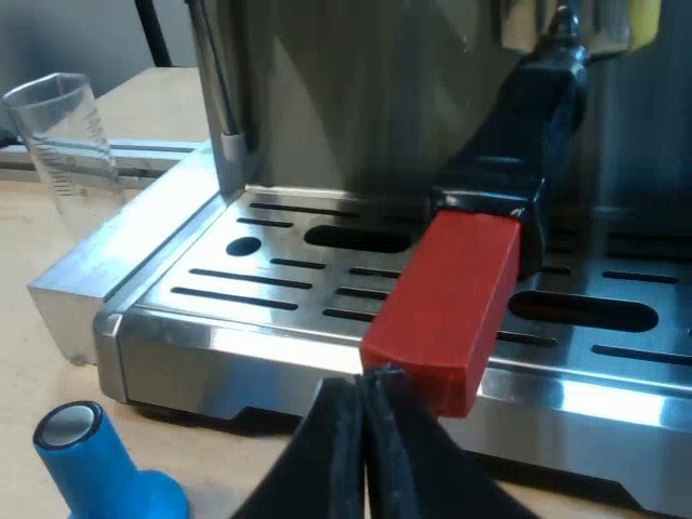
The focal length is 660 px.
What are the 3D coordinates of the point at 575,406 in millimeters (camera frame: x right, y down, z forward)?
(76, 47, 230)

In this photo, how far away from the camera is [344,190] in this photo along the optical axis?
364 mm

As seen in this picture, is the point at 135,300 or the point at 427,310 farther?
the point at 135,300

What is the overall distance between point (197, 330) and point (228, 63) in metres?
0.145

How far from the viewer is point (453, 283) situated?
5.45 inches

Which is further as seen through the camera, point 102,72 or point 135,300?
point 102,72

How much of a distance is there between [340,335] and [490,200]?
127 mm

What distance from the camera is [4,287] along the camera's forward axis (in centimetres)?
44.4

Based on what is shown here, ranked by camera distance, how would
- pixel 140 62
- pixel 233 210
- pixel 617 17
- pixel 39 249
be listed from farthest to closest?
pixel 140 62 > pixel 39 249 > pixel 233 210 > pixel 617 17

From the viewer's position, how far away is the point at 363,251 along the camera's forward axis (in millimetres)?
318

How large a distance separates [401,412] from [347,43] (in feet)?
0.854

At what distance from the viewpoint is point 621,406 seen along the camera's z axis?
0.741ft

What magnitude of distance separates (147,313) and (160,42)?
77.8 centimetres

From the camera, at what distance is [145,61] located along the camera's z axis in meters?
1.350

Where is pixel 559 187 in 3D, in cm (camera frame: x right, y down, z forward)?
(9.8, -4.0, 32.0)

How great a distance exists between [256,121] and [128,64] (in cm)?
114.5

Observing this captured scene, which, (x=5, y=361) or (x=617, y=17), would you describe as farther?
(x=5, y=361)

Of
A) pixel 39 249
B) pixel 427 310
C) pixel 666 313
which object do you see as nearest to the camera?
pixel 427 310

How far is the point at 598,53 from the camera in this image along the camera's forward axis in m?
0.220

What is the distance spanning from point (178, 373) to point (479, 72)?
191 millimetres

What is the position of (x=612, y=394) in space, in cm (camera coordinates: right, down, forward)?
(8.8, 4.2, 22.9)

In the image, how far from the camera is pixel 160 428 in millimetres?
318

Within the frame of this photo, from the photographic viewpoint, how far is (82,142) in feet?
1.352
